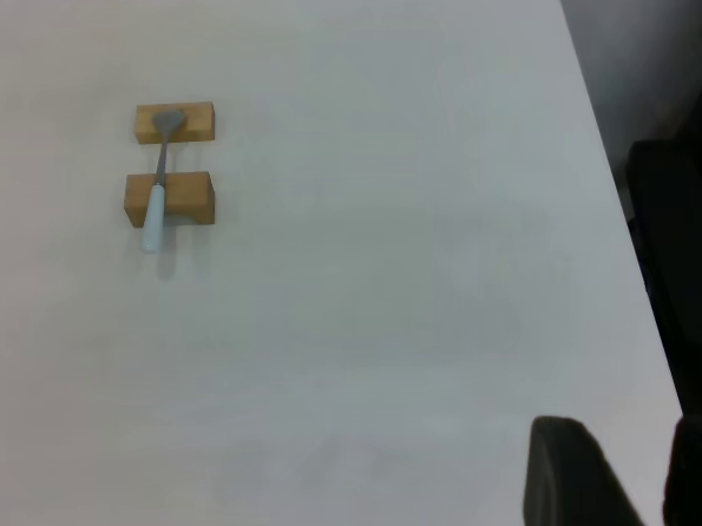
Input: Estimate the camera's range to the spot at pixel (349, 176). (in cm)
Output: Around 56.5 centimeters
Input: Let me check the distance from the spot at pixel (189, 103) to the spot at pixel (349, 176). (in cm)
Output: Around 14.4 centimeters
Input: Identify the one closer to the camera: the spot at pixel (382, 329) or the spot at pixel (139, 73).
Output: The spot at pixel (382, 329)
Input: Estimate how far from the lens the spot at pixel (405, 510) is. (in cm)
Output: Around 44.4 centimeters
